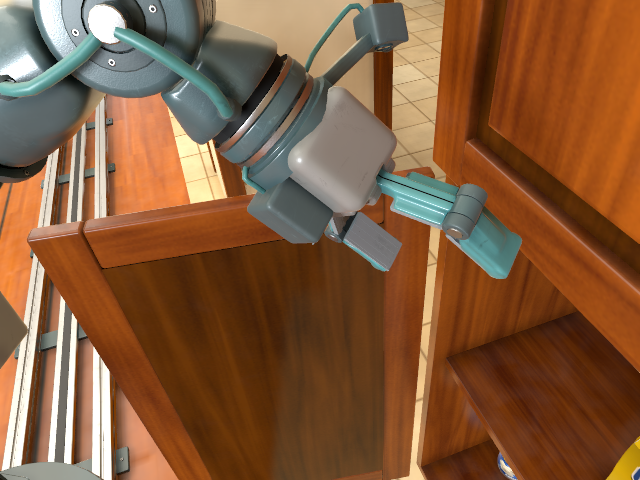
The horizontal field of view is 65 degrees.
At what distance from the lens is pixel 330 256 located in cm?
56.8

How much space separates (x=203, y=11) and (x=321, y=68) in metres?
1.123

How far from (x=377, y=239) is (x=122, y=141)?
2.211 meters

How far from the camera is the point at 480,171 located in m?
0.438

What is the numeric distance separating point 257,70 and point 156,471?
3.757 ft

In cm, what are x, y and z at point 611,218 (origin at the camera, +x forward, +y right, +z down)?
(31.0, 18.1, -1.3)

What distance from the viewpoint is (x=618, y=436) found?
25.47 inches

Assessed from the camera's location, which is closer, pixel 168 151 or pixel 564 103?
pixel 564 103

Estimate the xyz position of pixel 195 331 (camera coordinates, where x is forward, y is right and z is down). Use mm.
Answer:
(616, -154, 113)

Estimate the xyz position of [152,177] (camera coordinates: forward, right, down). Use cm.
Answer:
(205.8, -69.0, -25.7)

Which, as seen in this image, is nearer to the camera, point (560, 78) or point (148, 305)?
point (560, 78)

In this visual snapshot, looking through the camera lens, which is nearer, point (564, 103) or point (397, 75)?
point (564, 103)

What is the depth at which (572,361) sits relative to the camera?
73.4 cm

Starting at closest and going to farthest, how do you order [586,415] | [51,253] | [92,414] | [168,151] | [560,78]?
[560,78] < [51,253] < [586,415] < [92,414] < [168,151]

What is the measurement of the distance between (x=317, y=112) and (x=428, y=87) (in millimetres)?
2375

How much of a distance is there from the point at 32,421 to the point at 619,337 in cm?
135.3

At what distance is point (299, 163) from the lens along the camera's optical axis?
0.243m

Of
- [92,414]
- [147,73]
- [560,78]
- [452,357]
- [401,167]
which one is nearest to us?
[147,73]

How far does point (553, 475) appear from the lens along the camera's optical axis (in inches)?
24.33

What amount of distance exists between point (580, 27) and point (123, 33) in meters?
0.252

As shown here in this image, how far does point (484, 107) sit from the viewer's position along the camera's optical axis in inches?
16.79

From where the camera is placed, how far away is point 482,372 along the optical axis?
0.733m

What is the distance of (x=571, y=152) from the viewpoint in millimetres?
327
